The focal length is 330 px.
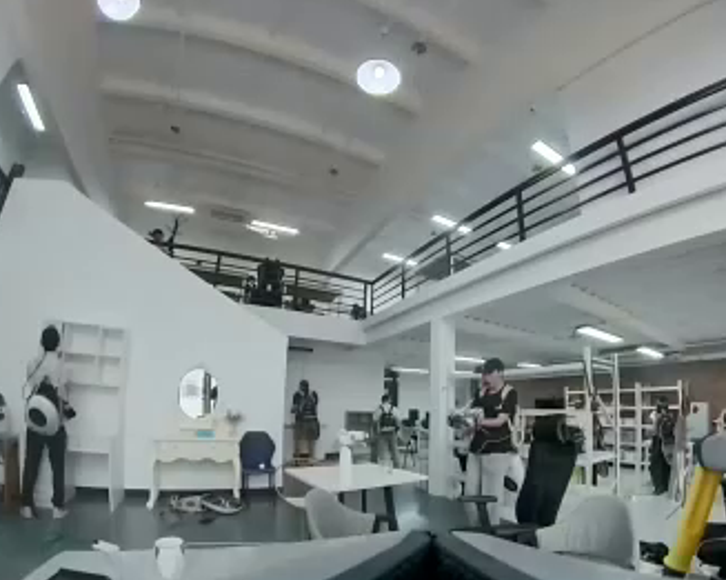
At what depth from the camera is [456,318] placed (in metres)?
4.323

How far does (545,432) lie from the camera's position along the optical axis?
1.495 metres

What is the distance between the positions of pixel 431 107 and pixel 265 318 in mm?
4634

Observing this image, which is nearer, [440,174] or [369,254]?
[440,174]

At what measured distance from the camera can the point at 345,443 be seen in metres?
1.737

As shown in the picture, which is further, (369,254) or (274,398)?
(369,254)

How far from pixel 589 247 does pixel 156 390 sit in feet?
15.605

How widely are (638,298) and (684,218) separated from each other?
6.141 feet

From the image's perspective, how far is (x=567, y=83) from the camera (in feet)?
11.536

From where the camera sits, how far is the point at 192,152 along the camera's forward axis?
22.510 ft

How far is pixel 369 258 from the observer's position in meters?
9.596

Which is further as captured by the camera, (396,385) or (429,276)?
(396,385)

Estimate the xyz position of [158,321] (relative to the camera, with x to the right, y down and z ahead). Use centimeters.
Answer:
(-240.5, 27.6, 380.2)

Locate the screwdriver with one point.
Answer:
(696,516)

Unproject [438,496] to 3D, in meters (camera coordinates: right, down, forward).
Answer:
(0.934, 2.720, 3.794)

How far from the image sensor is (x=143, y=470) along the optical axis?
326.0cm

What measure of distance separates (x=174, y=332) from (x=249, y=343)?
0.912 meters

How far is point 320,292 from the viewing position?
262.97 inches
